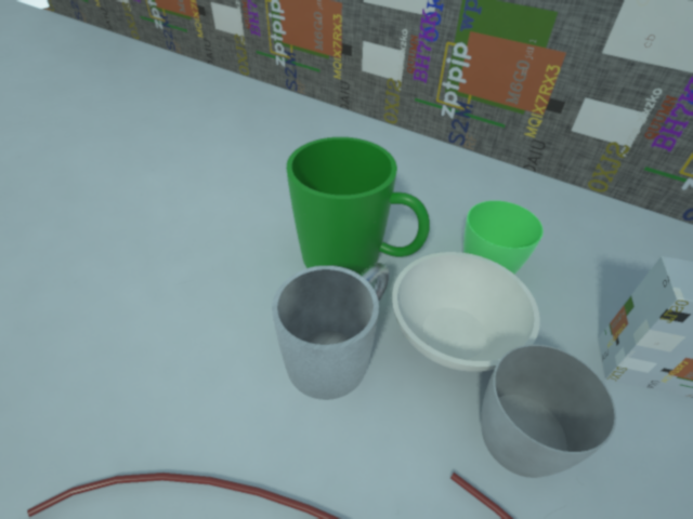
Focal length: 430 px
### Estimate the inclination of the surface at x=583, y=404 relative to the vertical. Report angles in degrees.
Approx. 5 degrees

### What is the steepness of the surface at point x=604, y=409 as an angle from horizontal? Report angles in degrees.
Approx. 89 degrees

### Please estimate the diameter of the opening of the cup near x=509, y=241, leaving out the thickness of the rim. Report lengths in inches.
Approx. 2.5 in

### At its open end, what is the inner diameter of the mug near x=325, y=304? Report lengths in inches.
Approx. 2.5 in

